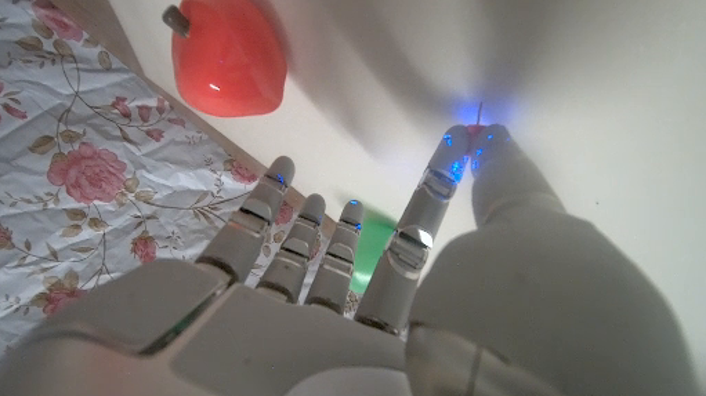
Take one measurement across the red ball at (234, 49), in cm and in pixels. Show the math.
Actual span: about 5.3 cm
Edges: (173, 62), (280, 41)
Span in pixels = sqrt((280 - 173)^2 + (62 - 41)^2) = 109 px
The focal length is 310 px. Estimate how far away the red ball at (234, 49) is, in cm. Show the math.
Distance = focal length * actual span / span in pixels = 310 * 5.3 / 109 = 15.1 cm
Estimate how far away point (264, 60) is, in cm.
15.6
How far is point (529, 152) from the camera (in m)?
0.14
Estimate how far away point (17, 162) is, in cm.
39.6
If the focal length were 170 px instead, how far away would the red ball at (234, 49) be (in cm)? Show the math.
Distance = focal length * actual span / span in pixels = 170 * 5.3 / 109 = 8.3 cm
